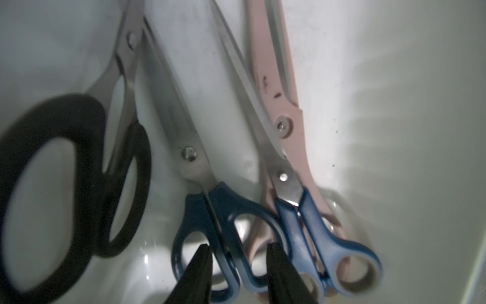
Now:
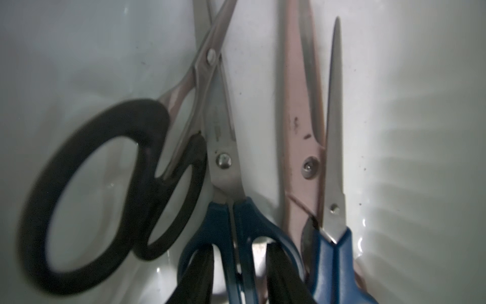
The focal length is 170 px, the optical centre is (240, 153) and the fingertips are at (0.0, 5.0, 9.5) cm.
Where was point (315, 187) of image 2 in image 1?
[292, 146]
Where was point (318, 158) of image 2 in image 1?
[290, 117]
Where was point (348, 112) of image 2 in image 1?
[319, 76]
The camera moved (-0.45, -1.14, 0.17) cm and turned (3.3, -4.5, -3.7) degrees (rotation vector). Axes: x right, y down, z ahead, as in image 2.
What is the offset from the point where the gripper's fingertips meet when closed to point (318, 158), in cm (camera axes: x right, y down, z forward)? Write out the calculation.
Match in image 1: (290, 117)
Lens distortion: small, but non-square pixels can throw off triangulation
Depth ≈ 8.6 cm
Right of the camera = (x - centre x) · depth / focal length = (318 - 240) · 8.6 / 170 = 3.9 cm
Down from the camera = (y - centre y) · depth / focal length = (158 - 153) · 8.6 / 170 = 0.3 cm
Offset = (right, down, depth) - fingertips = (3.9, 0.3, 8.6) - (0.0, 5.0, 9.5) = (3.9, -4.7, -0.9) cm
Between the fingers? no
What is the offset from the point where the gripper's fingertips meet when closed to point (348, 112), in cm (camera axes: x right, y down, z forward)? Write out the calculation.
Match in image 1: (319, 76)
Lens distortion: small, but non-square pixels can throw off triangulation
Depth ≈ 9.3 cm
Right of the camera ≈ 5.9 cm
Down from the camera ≈ -2.1 cm
Offset = (right, down, depth) - fingertips = (5.9, -2.1, 9.3) - (0.0, 5.0, 9.5) = (5.9, -7.1, -0.2) cm
Between the fingers? no
